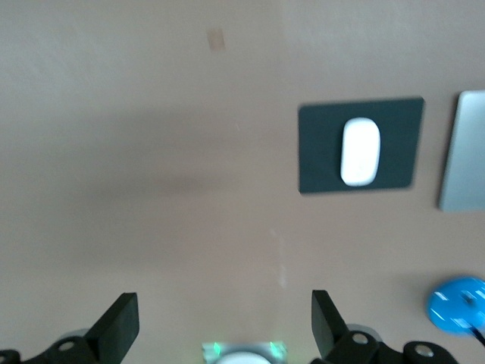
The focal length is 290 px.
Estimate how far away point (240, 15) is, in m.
0.431
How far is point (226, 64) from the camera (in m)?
0.456
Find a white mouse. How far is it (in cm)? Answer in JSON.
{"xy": [361, 140], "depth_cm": 48.6}
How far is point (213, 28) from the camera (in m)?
0.438
